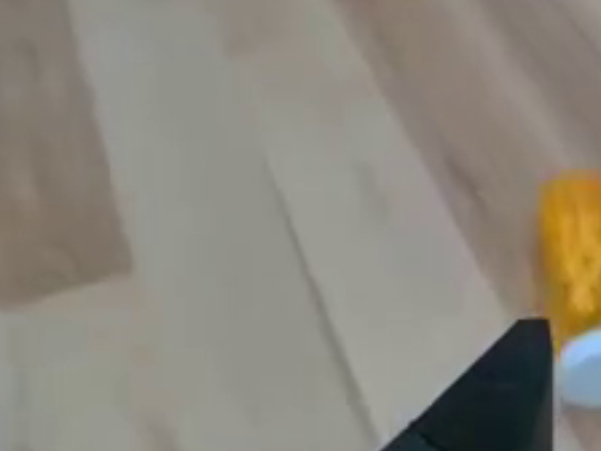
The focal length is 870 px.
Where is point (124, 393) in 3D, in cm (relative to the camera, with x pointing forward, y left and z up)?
(23.2, 4.1, -4.1)

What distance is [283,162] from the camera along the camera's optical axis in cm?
27.6

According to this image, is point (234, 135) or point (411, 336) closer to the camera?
point (411, 336)

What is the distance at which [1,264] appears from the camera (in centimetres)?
26.5

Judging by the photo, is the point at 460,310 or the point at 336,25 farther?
the point at 336,25

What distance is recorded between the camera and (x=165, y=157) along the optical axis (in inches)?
11.19

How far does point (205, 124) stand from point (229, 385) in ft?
0.32

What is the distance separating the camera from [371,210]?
0.26 m

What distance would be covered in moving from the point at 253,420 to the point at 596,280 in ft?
0.30

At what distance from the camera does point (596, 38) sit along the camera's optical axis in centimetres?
29.4

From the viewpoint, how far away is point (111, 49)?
322 millimetres

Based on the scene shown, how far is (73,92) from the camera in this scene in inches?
12.17

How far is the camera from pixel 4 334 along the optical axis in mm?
250

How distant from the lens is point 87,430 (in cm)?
22.7

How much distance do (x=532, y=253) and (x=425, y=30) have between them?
107 millimetres

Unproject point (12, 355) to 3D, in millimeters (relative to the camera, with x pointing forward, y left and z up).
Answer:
(244, 70, -33)

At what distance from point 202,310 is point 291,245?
0.098ft

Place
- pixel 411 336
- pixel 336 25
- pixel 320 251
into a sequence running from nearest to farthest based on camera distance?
pixel 411 336
pixel 320 251
pixel 336 25

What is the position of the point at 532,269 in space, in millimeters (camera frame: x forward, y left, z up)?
(236, -65, -13)

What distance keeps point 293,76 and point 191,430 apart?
5.10 inches

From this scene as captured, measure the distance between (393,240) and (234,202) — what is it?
4.9cm

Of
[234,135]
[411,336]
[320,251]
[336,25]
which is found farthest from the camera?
[336,25]
